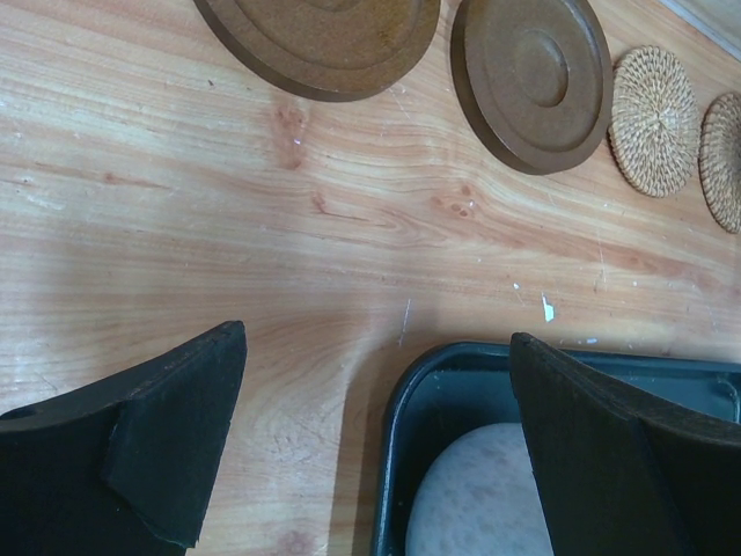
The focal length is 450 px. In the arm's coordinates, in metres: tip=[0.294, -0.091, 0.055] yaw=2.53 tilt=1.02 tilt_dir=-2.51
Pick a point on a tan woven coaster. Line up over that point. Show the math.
Tan woven coaster: at (654, 127)
Where the gripper would land: (325, 331)
Error right in the image: about 0.217 m
Error up in the image: about 0.129 m
Image right, in the arm's axes = (cos(yaw), sin(yaw)) = (cos(2.53), sin(2.53)) = (-0.819, 0.574)
Image up, in the arm's axes = (-sin(yaw), cos(yaw)) = (-0.574, -0.819)
Move = error right * image right + error up * image up = 0.217 * (-0.819, 0.574) + 0.129 * (-0.574, -0.819) = (-0.252, 0.019) m
Goal = tip + move = (0.294, -0.091) + (-0.252, 0.019) = (0.042, -0.072) m
Length of the move = sqrt((-0.252)^2 + 0.019^2) = 0.253 m
Lined up to begin with (within 0.02 m)? 0.253 >= 0.02, so no
